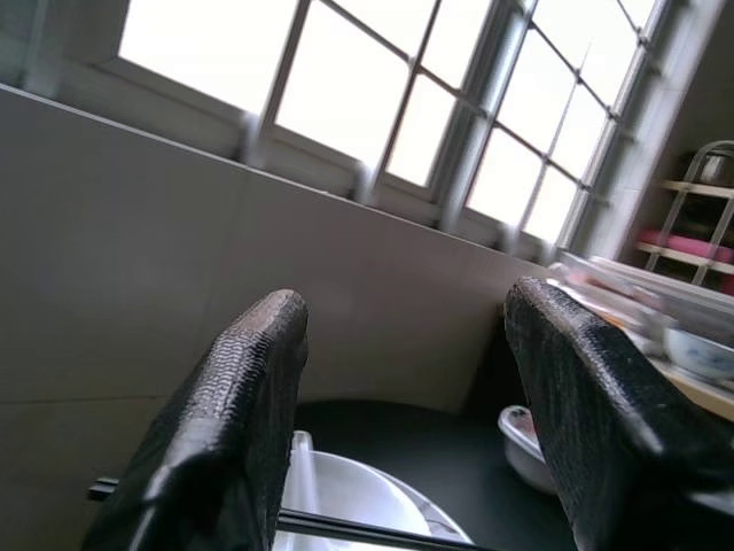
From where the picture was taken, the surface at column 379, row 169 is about 62 cm away.
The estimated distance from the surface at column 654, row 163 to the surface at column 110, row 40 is 116 cm.
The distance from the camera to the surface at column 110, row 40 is 41 cm.
